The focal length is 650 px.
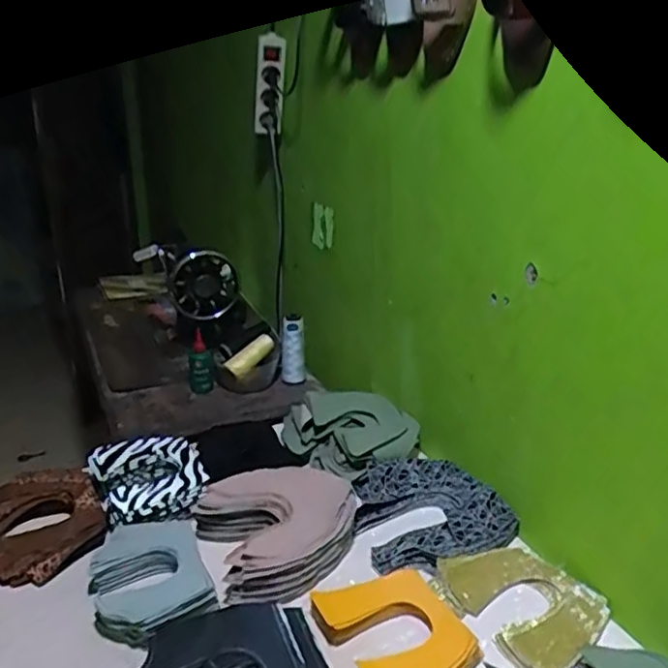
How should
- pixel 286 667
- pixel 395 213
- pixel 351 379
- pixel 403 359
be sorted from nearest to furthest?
pixel 286 667 < pixel 395 213 < pixel 403 359 < pixel 351 379

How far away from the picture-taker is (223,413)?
1.157 metres

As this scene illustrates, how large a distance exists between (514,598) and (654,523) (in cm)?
17.0

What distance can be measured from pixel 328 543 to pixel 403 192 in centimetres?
47.5

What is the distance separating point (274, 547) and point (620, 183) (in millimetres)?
514

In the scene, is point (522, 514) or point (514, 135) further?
point (522, 514)

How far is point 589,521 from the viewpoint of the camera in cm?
71.8

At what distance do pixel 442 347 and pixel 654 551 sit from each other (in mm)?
378

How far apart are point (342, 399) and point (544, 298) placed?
393 mm

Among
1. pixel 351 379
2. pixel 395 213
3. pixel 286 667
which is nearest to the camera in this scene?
pixel 286 667

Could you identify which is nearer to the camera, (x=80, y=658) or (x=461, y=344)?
(x=80, y=658)

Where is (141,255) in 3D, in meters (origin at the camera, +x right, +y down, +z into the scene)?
(-0.436, -0.179, 1.472)

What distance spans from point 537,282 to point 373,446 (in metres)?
0.329

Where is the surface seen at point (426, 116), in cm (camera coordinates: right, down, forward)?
(12.1, -28.4, 84.9)

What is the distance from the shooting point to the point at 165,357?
1.264 metres

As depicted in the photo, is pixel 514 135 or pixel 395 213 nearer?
pixel 514 135

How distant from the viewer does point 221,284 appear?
126.9 centimetres

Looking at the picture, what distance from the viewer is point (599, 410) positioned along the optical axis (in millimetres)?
697

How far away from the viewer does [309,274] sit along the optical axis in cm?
122.4

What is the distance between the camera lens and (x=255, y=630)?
0.648 meters

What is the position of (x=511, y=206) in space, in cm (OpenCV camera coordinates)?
(20.1, -14.4, 73.4)

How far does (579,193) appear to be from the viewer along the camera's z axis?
641mm

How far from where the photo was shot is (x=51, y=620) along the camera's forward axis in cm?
69.5
